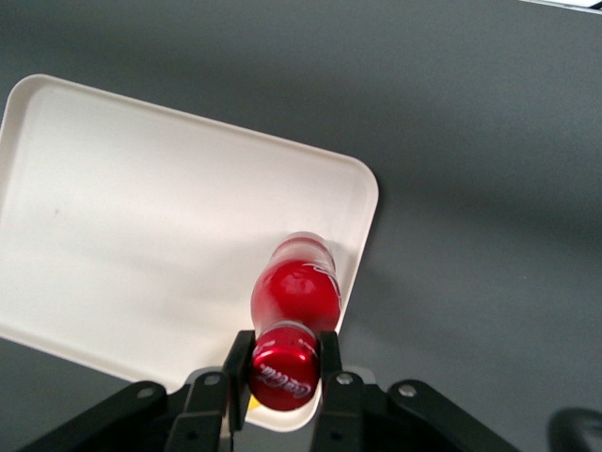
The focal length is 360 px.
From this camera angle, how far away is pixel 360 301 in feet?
1.119

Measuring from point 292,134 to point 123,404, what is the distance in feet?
0.927

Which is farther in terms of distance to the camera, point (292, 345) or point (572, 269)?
point (572, 269)

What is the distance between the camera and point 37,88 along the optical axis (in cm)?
36.2

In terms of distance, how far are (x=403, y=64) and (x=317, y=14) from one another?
0.094m

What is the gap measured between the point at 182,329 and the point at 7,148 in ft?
0.842

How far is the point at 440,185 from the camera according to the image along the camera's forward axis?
0.332m

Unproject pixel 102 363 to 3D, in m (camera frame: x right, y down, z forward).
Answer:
(-0.206, 0.138, 0.364)

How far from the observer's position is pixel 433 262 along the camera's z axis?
335mm

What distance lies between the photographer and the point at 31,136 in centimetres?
36.5

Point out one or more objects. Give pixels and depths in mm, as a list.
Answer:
- red coke bottle (296, 282): 178 mm

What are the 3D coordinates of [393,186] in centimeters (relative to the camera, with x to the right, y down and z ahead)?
(8.2, -3.7, 33.6)

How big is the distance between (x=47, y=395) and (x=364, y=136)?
41.4cm

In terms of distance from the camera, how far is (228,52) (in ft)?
1.134

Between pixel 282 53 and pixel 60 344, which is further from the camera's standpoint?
pixel 60 344

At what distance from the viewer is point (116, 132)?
1.172ft

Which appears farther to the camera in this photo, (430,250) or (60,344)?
(60,344)

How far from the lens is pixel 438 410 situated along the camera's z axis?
92 mm
